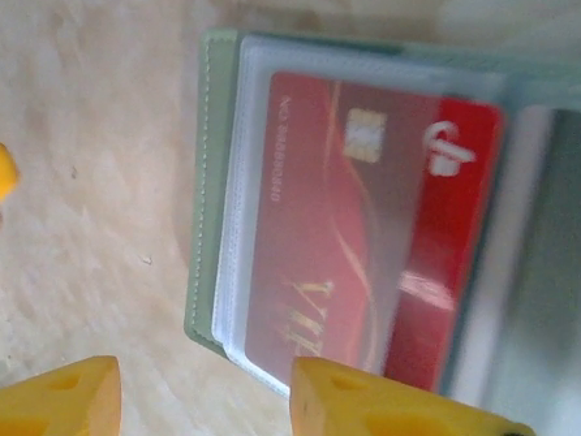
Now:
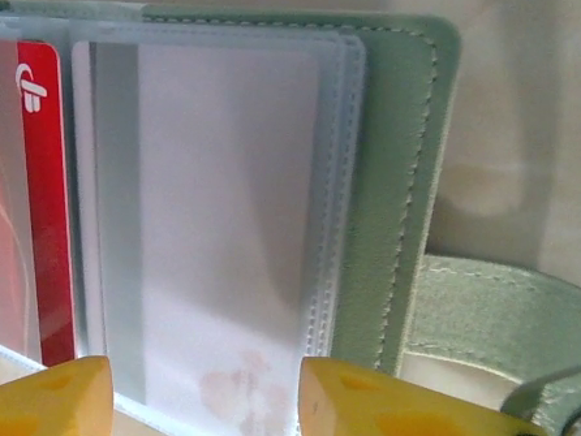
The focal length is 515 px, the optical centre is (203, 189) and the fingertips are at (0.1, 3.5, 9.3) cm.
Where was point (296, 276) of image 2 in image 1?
out of view
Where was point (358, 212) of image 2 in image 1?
out of view
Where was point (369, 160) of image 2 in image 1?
out of view
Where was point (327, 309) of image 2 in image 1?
out of view
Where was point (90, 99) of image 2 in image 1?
[534, 171]
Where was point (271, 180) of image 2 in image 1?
out of view
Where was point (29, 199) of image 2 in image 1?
[404, 265]
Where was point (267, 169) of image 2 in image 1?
out of view
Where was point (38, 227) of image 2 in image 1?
[408, 296]
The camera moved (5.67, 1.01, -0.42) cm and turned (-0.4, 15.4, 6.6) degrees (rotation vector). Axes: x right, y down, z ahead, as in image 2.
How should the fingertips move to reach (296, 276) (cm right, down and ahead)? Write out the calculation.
In image 1: out of view, so can't triangulate
Depth by eye: about 9.6 cm
Right of the camera = (x - centre x) * depth / focal length = (296 - 203) * 9.6 / 515 = 1.7 cm
Down from the camera = (y - centre y) * depth / focal length = (276 - 189) * 9.6 / 515 = 1.6 cm
Offset = (right, down, depth) - fingertips = (1.7, 1.6, 9.6) - (0.1, 3.5, 9.3) = (1.6, -1.9, 0.3) cm
Between the fingers? maybe
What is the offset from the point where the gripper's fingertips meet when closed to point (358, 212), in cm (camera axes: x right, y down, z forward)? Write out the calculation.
In image 1: out of view, so can't triangulate
Depth by eye: about 8.8 cm
Right of the camera = (x - centre x) * depth / focal length = (358 - 203) * 8.8 / 515 = 2.6 cm
Down from the camera = (y - centre y) * depth / focal length = (212 - 189) * 8.8 / 515 = 0.4 cm
Offset = (right, down, depth) - fingertips = (2.6, 0.4, 8.8) - (0.1, 3.5, 9.3) = (2.5, -3.1, -0.5) cm
Between the fingers? no
